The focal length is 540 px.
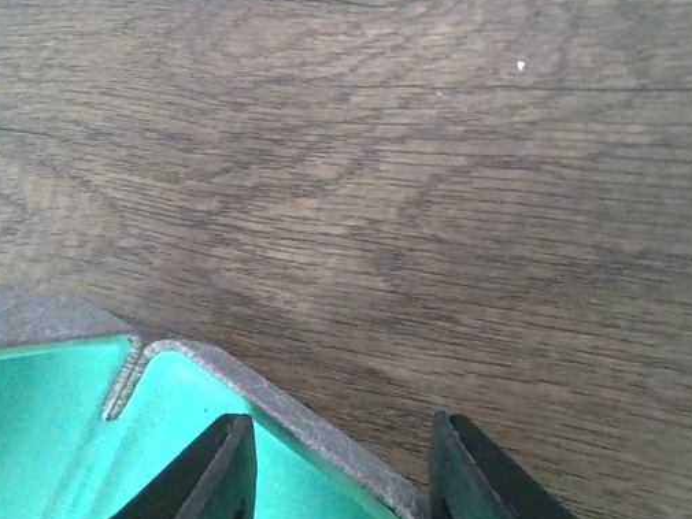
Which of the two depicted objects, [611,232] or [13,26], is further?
[13,26]

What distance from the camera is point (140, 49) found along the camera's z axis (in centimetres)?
14.2

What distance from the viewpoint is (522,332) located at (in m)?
0.101

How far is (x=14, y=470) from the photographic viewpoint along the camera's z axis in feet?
0.305

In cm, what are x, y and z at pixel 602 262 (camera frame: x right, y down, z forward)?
(4.7, 0.0, 9.9)

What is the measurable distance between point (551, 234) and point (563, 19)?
0.044 m

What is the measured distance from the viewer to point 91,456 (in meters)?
0.107

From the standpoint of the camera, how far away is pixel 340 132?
119 millimetres

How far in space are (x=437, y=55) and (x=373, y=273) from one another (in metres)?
0.049

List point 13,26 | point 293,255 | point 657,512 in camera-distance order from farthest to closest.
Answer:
point 13,26, point 293,255, point 657,512

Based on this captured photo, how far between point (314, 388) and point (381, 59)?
0.073 m

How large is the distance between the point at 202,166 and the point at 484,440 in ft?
0.294

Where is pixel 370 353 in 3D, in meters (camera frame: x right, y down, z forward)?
(0.005, 0.019, 0.110)

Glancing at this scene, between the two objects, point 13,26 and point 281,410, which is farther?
point 13,26

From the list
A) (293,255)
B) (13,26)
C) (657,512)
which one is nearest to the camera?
(657,512)

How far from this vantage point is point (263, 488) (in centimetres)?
10.3

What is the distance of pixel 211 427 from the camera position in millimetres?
84

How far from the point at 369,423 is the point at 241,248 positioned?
4.8 cm

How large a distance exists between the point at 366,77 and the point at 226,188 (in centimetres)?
4.1

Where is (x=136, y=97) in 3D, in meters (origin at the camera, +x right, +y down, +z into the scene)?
(-0.056, -0.043, 0.140)

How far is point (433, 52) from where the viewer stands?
0.114m

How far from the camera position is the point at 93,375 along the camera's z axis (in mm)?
100

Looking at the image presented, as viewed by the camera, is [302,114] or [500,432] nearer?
[500,432]
